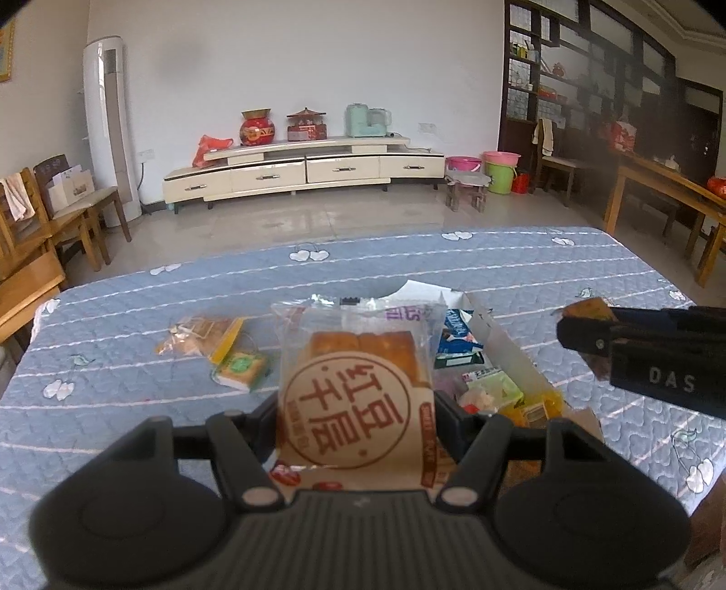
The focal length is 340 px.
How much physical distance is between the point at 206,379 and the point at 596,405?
0.43 metres

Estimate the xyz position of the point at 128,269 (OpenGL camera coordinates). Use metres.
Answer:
(-1.321, 0.291, -1.586)

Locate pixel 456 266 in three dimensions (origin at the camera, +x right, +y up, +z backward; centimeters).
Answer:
(15.7, 9.0, -54.3)

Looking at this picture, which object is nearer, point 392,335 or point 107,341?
point 392,335

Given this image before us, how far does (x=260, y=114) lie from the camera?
6.893 feet

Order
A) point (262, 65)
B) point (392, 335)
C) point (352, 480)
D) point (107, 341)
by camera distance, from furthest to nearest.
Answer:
point (262, 65) > point (107, 341) > point (392, 335) > point (352, 480)

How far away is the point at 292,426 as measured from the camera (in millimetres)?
106

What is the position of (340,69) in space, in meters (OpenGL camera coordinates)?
(-0.157, 1.908, -2.059)

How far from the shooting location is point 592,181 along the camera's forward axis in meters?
2.45

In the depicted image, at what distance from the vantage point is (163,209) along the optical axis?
94.50 inches

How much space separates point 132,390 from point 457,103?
298.6cm

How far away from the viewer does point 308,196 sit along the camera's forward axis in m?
2.48

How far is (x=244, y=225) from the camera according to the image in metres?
2.04

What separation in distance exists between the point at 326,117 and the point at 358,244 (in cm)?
223.0

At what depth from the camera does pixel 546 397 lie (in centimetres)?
25.8

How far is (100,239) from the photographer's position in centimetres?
153.1

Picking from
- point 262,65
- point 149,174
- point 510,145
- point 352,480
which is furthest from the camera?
point 510,145

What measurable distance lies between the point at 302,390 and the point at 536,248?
644 mm

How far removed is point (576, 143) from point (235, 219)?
10.440 feet

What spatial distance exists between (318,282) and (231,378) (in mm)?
218

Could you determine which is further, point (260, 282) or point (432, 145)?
point (432, 145)

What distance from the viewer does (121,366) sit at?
347 mm

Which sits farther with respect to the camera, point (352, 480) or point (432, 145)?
point (432, 145)
